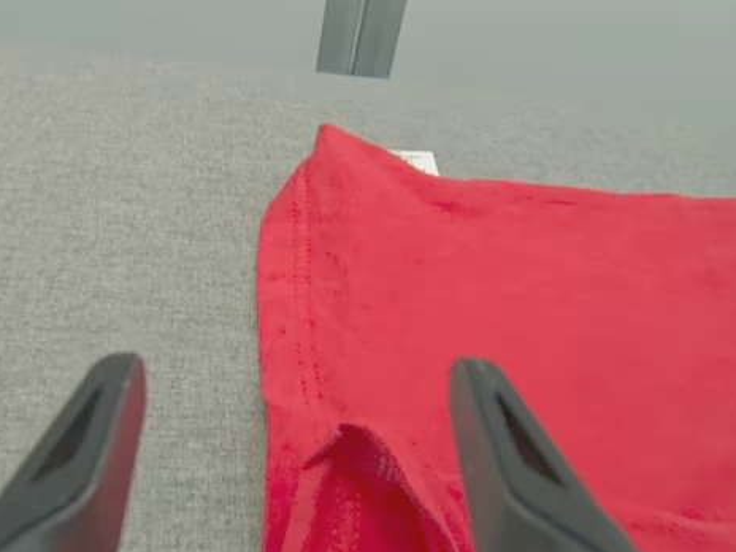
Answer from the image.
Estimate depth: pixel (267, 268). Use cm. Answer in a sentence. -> The estimated depth of pixel (267, 268) from the camera is 25 cm.
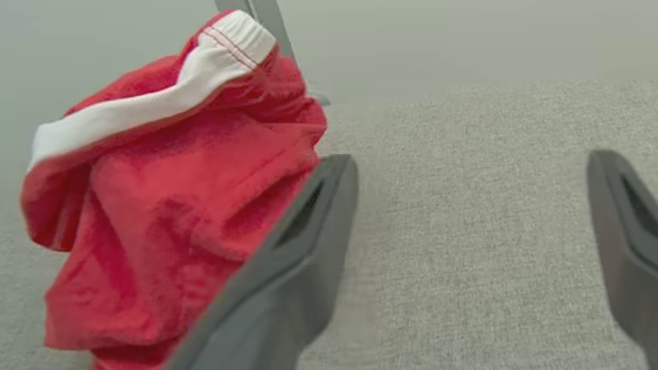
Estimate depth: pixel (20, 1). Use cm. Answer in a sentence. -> The estimated depth of pixel (20, 1) from the camera is 80 cm.
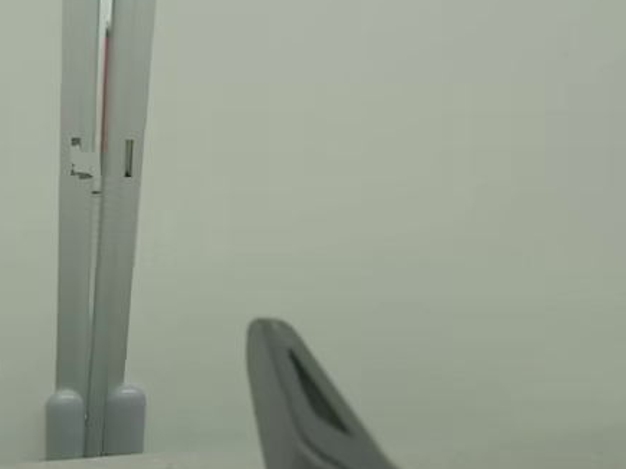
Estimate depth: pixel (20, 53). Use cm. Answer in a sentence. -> The estimated depth of pixel (20, 53) from the camera is 57 cm.
